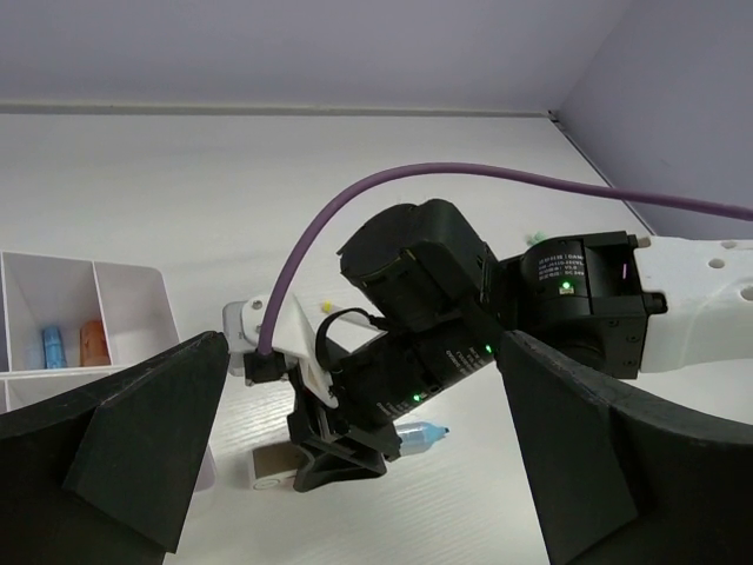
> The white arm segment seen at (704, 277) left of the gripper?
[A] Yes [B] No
[B]
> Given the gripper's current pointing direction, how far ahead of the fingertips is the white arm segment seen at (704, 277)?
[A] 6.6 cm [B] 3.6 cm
[A]
